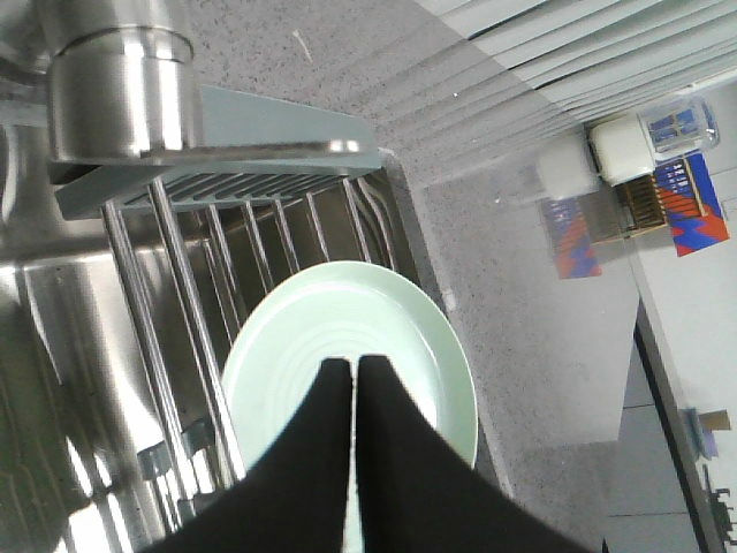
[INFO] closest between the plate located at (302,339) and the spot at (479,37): The plate located at (302,339).
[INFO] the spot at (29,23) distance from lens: 16.7 centimetres.
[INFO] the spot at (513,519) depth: 6.3 centimetres.
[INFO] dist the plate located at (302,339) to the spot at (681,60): 108.8 centimetres.
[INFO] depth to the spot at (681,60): 109.7 centimetres.
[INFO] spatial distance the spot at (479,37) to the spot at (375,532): 74.3 centimetres.
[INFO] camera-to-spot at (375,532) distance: 6.7 centimetres.
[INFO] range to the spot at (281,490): 7.0 centimetres.
